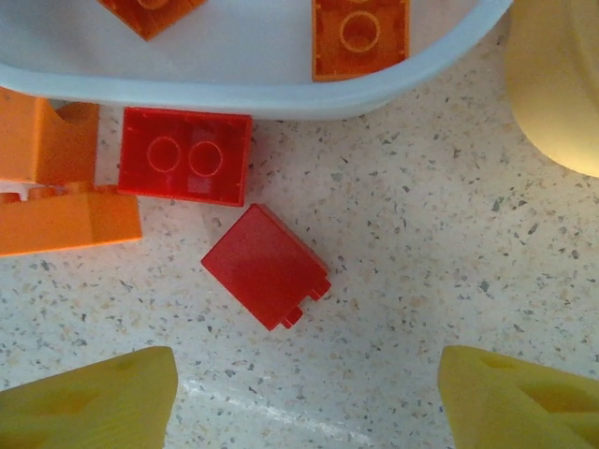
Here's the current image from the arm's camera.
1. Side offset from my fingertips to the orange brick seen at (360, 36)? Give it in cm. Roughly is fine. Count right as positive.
2
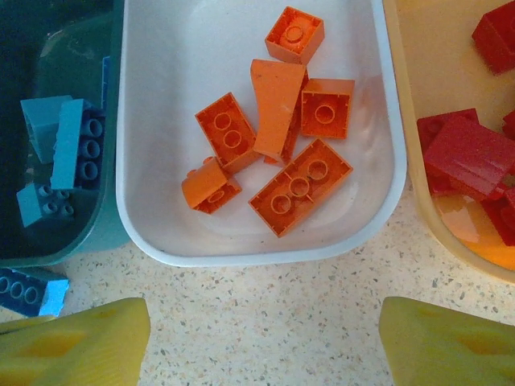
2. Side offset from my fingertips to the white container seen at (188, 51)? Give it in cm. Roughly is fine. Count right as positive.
-6
